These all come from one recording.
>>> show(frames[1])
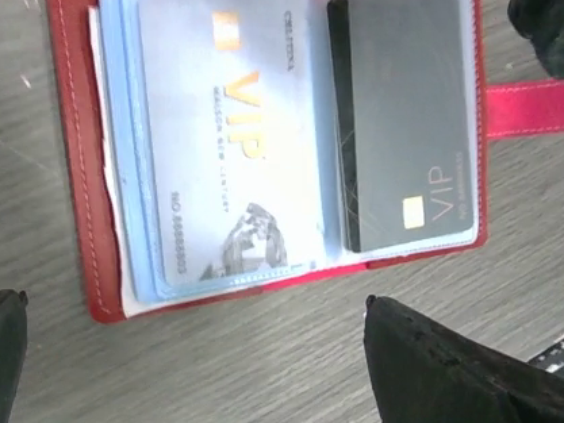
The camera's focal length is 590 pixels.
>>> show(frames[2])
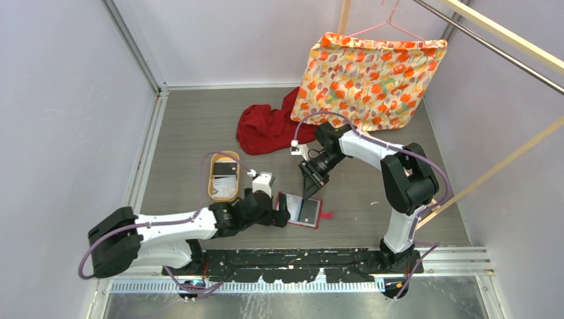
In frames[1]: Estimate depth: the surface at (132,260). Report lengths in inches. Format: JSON {"value_in": 6.8}
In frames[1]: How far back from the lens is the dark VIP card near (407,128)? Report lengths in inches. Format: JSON {"value_in": 8.4}
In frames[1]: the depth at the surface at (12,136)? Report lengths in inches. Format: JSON {"value_in": 6.3}
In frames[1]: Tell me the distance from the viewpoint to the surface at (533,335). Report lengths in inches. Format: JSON {"value_in": 10.6}
